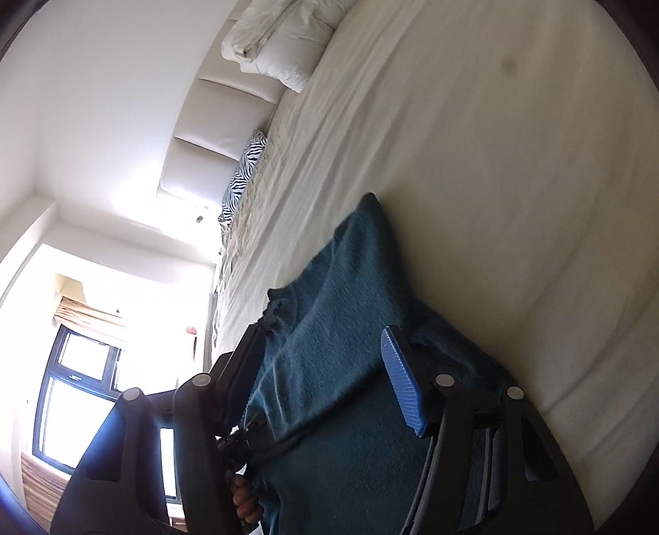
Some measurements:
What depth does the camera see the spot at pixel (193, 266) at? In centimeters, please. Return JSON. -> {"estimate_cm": 241.5}
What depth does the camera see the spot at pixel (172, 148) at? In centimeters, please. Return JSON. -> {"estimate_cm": 149.2}
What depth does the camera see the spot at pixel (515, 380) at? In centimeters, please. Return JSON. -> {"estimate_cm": 10.4}
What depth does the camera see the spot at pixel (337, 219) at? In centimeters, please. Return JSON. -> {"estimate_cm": 33.5}
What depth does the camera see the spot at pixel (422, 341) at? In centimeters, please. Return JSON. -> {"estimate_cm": 16.0}
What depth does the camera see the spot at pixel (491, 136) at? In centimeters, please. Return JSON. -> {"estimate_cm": 15.1}
